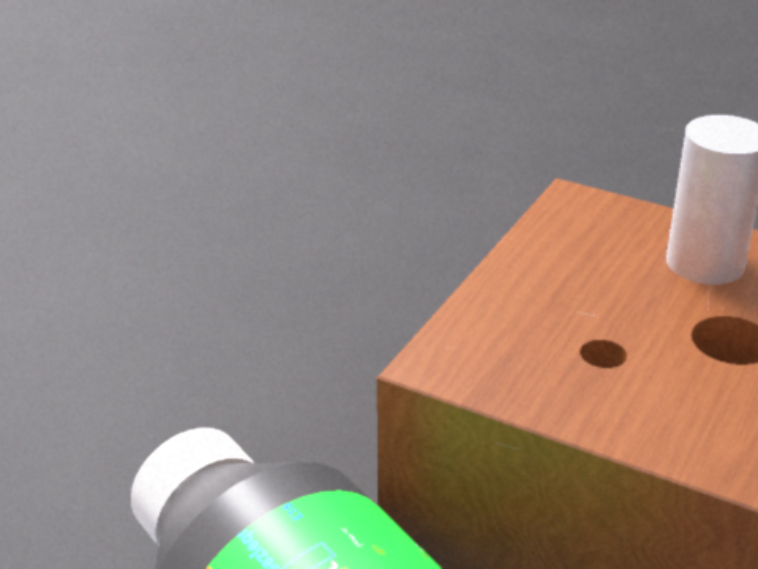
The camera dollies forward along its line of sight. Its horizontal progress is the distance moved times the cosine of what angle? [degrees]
Approximately 34°.
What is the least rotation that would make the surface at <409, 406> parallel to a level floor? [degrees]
Approximately 90°.
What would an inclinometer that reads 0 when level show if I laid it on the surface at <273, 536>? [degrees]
Approximately 12°.
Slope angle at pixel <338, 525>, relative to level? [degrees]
Approximately 15°.
